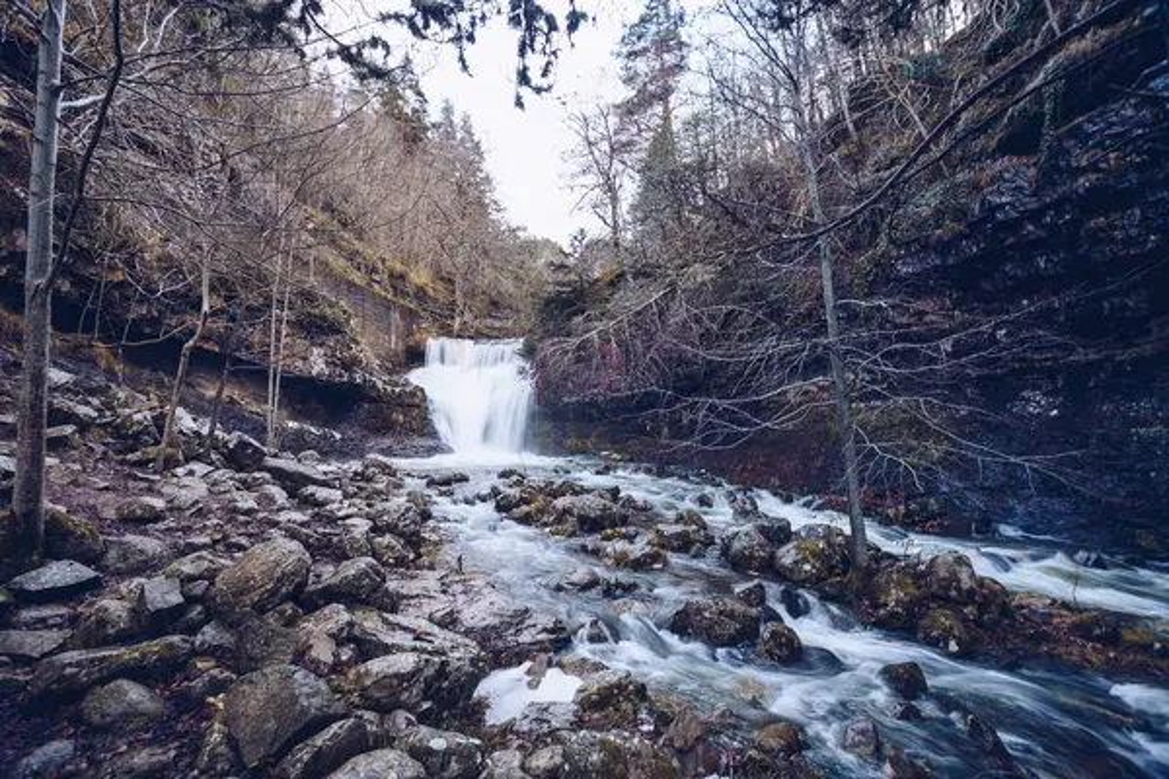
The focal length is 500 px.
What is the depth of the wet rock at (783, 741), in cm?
336.9
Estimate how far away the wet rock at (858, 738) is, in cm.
349.2
